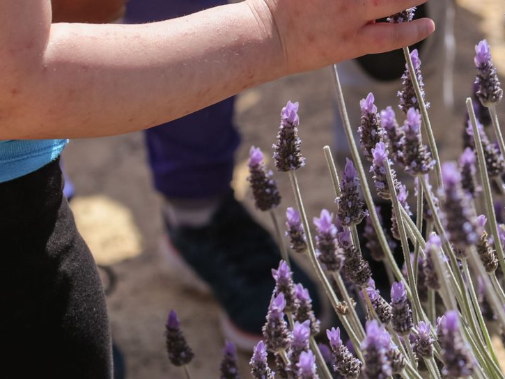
between the black sneaker at pixel <231, 268> and the purple lavender flower at pixel <457, 210> which is further from camera
Answer: The black sneaker.
between pixel <71, 257> and pixel <187, 159> which is further from camera
Answer: Pixel <187, 159>.
between pixel <122, 273> and pixel <33, 49> which is further from camera
Answer: Pixel <122, 273>.
I'm wondering how far the black sneaker at pixel <231, 268> is from the purple lavender flower at pixel <457, 210>.
Answer: 0.85 m.
How far is it from pixel <187, 159> over to pixel <122, 273>?
Answer: 0.22 m.
